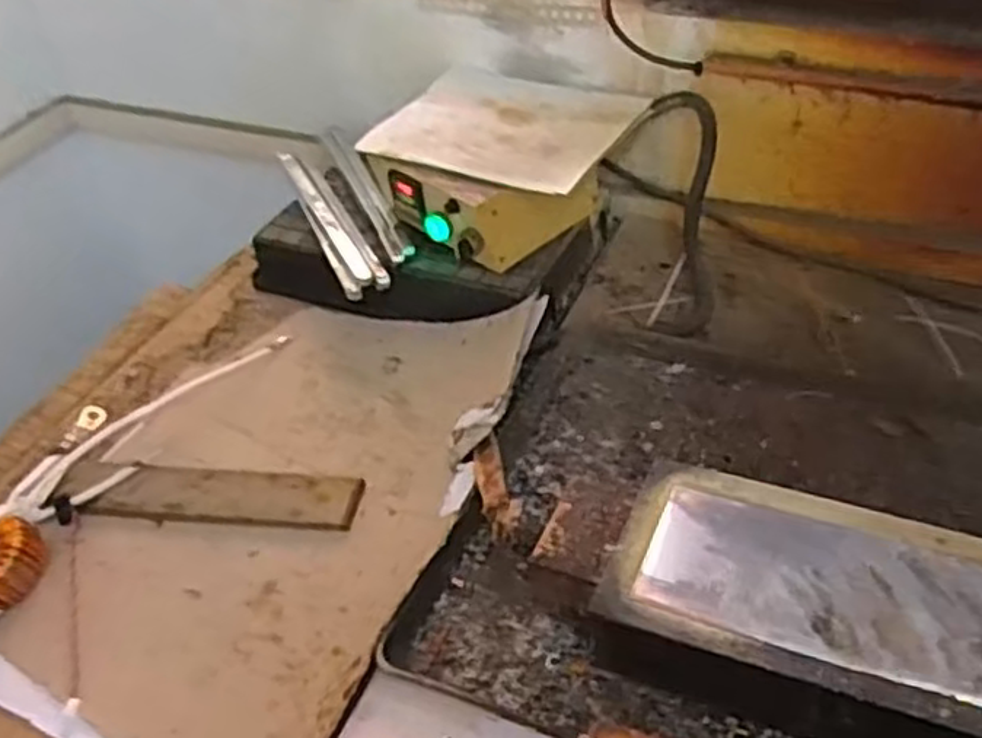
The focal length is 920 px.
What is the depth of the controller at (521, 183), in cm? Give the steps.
Endpoints: (355, 143), (615, 143)
Physical size: about 27.9 cm
Size in pixels = 615 - 355 = 260 px
Depth = focal length * physical size / size in pixels = 920 * 27.9 / 260 = 98.7 cm
